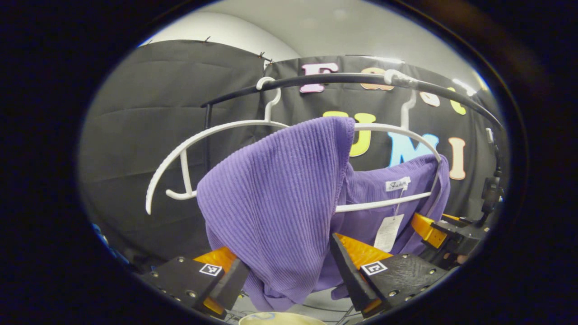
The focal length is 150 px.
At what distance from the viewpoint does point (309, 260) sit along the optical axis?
9.8cm

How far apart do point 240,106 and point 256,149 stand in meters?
0.980

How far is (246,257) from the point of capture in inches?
3.29

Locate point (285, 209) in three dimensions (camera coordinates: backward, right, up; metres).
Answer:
(-0.100, -0.003, -0.037)

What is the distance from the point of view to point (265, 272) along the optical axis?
86 mm

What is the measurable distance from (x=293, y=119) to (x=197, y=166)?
71.0 cm

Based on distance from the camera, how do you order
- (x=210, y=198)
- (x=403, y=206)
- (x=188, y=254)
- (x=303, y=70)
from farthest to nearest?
(x=303, y=70)
(x=188, y=254)
(x=403, y=206)
(x=210, y=198)

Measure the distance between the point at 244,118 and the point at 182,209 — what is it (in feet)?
2.652

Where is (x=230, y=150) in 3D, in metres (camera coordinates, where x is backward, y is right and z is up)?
(-0.886, -0.394, 0.110)

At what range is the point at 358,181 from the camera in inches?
5.69

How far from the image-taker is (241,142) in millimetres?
937

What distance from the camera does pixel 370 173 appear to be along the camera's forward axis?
157 millimetres

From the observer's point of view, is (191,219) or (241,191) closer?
(241,191)

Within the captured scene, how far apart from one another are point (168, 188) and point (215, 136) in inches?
18.34

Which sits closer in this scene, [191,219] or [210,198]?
[210,198]

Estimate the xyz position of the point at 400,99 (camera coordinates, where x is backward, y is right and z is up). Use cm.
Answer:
(-61.9, 70.5, 47.5)

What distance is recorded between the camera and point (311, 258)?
99 mm

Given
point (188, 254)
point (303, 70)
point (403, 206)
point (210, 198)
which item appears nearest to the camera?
point (210, 198)

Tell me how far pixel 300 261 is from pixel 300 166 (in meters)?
0.092

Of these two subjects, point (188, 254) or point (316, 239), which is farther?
point (188, 254)

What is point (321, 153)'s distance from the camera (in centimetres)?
10.4

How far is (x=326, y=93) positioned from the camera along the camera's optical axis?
0.845 meters

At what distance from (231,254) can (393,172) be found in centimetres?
21.6
